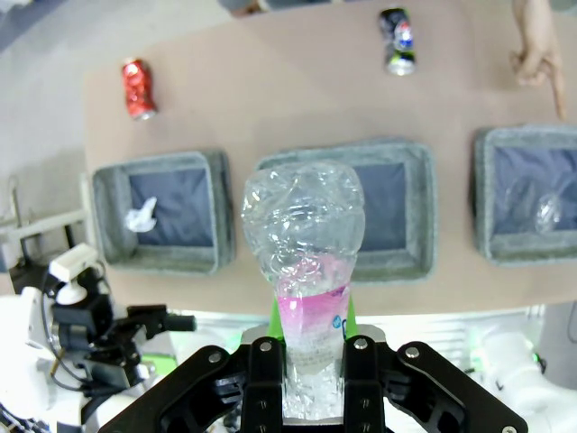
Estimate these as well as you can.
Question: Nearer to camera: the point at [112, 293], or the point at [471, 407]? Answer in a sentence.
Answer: That's the point at [471, 407].

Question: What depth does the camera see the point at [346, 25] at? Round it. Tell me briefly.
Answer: About 51 cm from the camera.

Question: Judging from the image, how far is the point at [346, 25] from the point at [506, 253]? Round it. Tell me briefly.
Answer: Around 49 cm, point to point.

